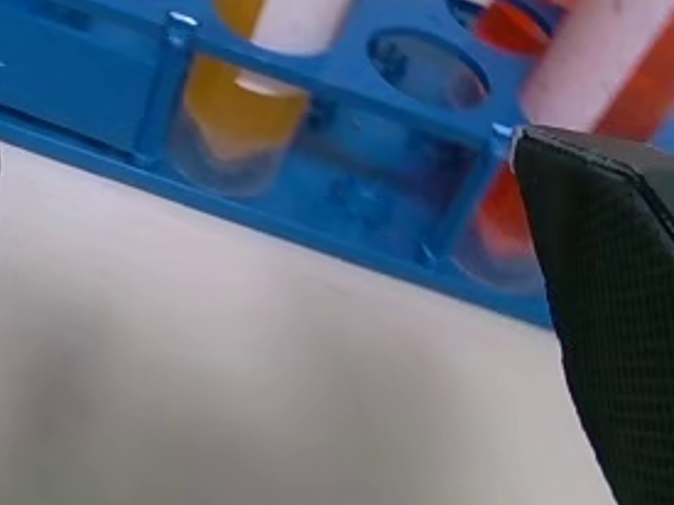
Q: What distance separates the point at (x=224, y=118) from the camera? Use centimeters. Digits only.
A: 20.7
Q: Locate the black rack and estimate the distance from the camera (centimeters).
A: black rack not visible
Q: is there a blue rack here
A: yes
